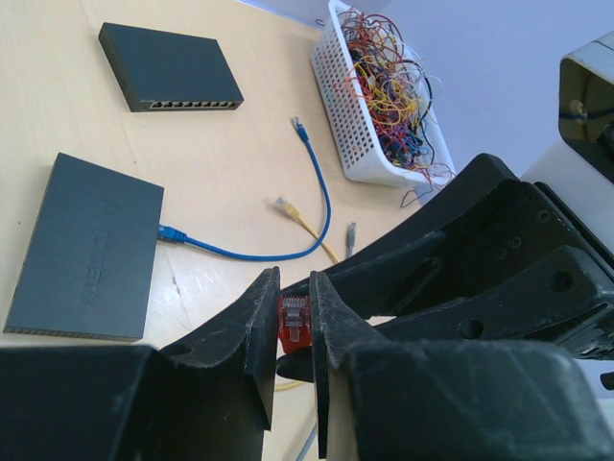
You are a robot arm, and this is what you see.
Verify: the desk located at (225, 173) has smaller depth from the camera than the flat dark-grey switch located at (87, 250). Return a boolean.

False

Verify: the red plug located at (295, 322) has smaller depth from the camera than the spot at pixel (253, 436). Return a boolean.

False

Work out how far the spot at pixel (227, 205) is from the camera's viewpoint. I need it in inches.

18.6

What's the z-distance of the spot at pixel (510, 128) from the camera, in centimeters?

70.5

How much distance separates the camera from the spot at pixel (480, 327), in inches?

5.3

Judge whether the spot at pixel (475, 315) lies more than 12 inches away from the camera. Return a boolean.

False

